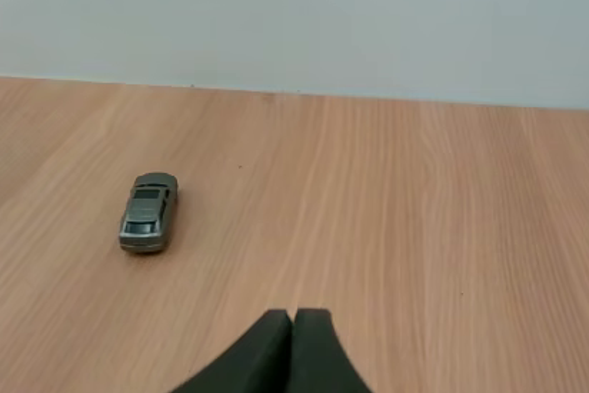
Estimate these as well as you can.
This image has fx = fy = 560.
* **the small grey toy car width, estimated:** 1 inch
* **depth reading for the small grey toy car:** 12 inches
